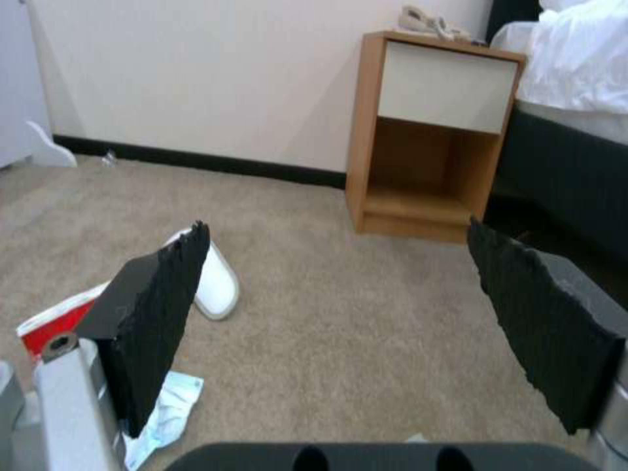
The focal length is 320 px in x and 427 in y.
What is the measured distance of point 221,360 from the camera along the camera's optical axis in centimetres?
56.3

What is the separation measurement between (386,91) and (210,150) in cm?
69.8

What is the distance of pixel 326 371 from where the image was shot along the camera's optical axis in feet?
1.88

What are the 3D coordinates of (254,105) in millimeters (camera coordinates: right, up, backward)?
(-219, 364, -1178)

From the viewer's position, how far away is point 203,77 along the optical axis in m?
1.14

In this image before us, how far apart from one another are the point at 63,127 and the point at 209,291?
990 millimetres

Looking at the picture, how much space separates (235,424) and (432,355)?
15.26 inches

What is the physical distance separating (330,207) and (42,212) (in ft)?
2.75

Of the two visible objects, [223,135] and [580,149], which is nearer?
[580,149]

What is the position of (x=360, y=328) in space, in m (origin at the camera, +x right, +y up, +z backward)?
(0.098, -0.144, -0.671)

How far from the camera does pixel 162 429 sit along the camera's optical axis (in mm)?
436

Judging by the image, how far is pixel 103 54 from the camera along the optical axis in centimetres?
110.9

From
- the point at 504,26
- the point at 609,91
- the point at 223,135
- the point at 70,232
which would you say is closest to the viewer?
the point at 609,91

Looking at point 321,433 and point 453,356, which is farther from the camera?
point 453,356

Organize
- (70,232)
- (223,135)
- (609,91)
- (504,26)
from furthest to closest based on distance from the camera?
(223,135)
(504,26)
(70,232)
(609,91)

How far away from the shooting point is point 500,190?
127.2cm

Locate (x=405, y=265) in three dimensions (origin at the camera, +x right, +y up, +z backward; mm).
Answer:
(254, -58, -887)

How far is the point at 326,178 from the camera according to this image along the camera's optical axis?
1.26m

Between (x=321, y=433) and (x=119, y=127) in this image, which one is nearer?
(x=321, y=433)

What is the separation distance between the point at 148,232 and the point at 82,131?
2.041ft

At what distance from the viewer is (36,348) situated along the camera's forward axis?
452mm

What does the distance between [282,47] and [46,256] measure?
826mm

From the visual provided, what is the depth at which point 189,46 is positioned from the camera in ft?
3.63
